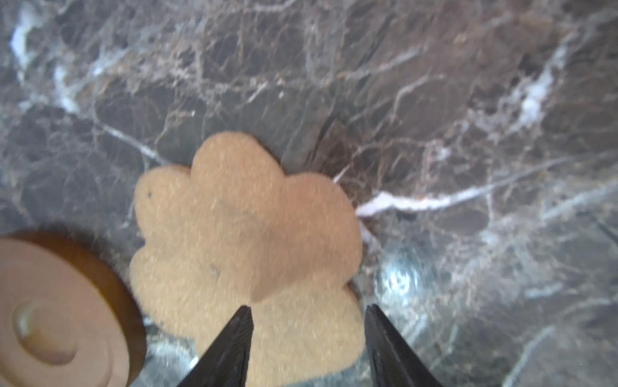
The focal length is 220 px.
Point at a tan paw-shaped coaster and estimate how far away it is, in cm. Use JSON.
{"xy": [252, 235], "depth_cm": 9.7}
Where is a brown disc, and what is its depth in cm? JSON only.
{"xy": [71, 342], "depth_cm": 12.3}
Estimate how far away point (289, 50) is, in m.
0.09
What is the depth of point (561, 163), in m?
0.09
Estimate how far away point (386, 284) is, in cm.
10.4
